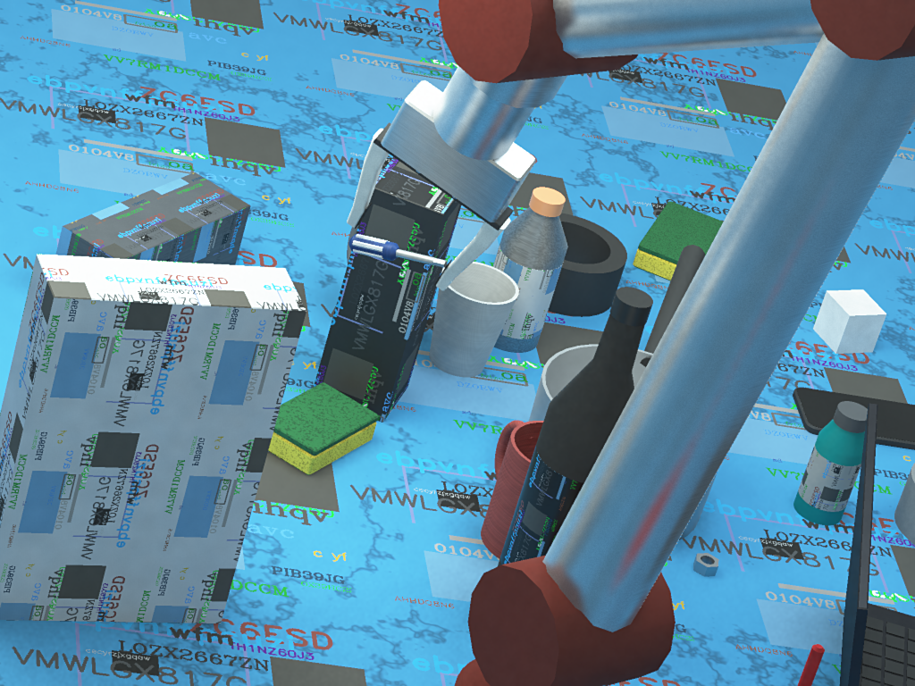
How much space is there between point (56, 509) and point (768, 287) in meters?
0.583

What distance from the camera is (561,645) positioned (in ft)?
8.780

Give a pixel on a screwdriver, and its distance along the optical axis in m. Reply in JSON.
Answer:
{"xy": [388, 250], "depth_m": 2.856}

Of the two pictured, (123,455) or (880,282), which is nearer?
(123,455)

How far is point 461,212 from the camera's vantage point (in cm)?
350.9

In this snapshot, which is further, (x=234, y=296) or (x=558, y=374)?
(x=558, y=374)

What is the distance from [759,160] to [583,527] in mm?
338

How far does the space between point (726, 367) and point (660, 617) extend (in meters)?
0.276

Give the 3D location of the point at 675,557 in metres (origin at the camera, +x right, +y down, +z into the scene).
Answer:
(0.184, 0.182, 3.079)

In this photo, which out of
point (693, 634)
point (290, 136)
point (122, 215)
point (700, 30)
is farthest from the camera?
point (290, 136)

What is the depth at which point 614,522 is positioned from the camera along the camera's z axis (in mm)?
2639

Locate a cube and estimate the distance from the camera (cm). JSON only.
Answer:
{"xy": [849, 322], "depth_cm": 344.2}

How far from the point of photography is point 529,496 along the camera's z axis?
2885mm

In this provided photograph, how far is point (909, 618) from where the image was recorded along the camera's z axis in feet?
10.070

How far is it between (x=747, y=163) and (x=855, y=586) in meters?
1.016

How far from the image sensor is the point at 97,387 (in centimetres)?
266.7

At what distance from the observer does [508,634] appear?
2.719m

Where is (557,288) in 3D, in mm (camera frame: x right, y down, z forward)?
(92, -51, 3373)

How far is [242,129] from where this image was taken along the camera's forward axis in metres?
3.537
